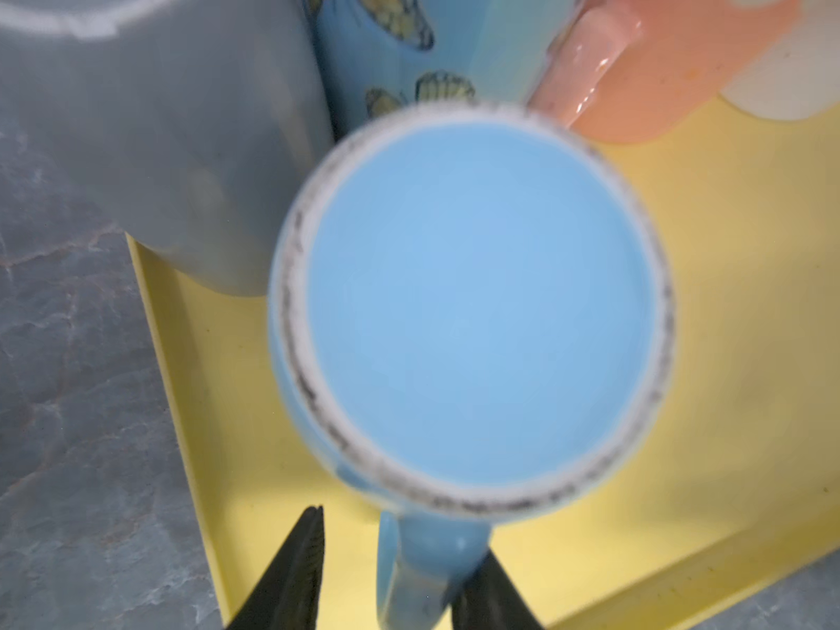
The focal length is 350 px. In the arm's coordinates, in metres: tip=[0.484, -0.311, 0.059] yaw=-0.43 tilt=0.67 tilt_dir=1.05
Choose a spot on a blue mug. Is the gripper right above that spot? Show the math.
Blue mug: pixel (400, 51)
Spot straight below the gripper: (373, 481)
Offset right in the picture ≈ 0.003 m
Offset up in the picture ≈ 0.109 m
Picture right, in the arm's axes = (cos(yaw), sin(yaw)) = (cos(-0.43), sin(-0.43)) = (0.909, -0.417)
Picture up, in the arm's axes = (-sin(yaw), cos(yaw)) = (0.417, 0.909)
Move = offset right × picture right + offset up × picture up = 0.003 × (0.909, -0.417) + 0.109 × (0.417, 0.909) = (0.048, 0.098) m
Goal = tip + move = (0.484, -0.311) + (0.048, 0.098) = (0.532, -0.213) m
Distance to move = √(0.048² + 0.098²) = 0.109 m
Lined up (within 0.02 m)? 0.109 ≥ 0.02, so no
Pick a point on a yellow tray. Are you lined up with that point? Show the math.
Yellow tray: pixel (757, 478)
Spot straight below the gripper: (373, 481)
Offset right in the picture ≈ 0.162 m
Offset up in the picture ≈ -0.001 m
Picture right, in the arm's axes = (cos(yaw), sin(yaw)) = (cos(-0.43), sin(-0.43)) = (0.909, -0.417)
Picture up, in the arm's axes = (-sin(yaw), cos(yaw)) = (0.417, 0.909)
Move = offset right × picture right + offset up × picture up = 0.162 × (0.909, -0.417) + (-0.001) × (0.417, 0.909) = (0.147, -0.068) m
Goal = tip + move = (0.484, -0.311) + (0.147, -0.068) = (0.631, -0.379) m
Distance to move = √(0.147² + (-0.068)²) = 0.162 m
Lined up (within 0.02 m)? 0.162 ≥ 0.02, so no
